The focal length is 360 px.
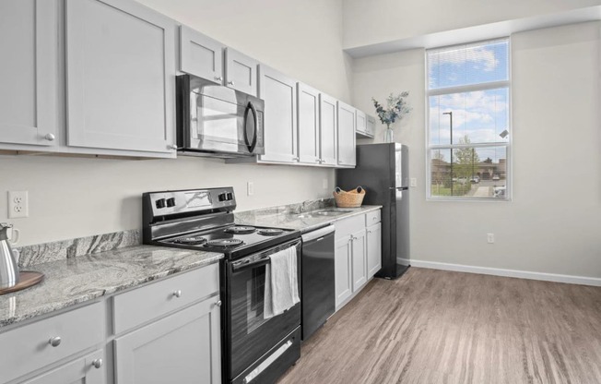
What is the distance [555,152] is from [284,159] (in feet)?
11.1

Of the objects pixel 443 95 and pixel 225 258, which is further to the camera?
pixel 443 95

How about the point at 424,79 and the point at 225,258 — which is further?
the point at 424,79

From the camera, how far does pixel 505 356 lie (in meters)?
2.53

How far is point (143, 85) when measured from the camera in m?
1.73

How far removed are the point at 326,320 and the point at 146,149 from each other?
6.66ft

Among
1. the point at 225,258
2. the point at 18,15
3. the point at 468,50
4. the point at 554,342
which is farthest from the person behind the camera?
the point at 468,50

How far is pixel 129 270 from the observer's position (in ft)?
4.83

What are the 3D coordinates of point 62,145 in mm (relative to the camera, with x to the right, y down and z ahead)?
(-925, -181, 1406)

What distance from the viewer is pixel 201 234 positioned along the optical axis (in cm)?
233

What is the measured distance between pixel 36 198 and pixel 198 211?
967 mm

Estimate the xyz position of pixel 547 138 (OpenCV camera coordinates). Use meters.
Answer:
(2.93, -0.63, 4.29)

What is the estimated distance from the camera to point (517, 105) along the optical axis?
443 cm

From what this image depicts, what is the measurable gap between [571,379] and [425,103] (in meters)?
3.58

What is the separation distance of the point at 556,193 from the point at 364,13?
329 cm

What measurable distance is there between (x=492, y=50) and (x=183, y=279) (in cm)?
477

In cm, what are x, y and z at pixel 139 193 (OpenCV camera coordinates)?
(-94, 1, 211)

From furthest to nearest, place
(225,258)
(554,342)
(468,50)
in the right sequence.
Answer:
(468,50) → (554,342) → (225,258)

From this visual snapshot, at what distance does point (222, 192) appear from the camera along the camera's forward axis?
2658 millimetres

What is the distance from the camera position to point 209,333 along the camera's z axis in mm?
1723

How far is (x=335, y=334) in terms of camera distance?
114 inches

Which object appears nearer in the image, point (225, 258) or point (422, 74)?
point (225, 258)

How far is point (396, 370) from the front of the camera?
2.37m
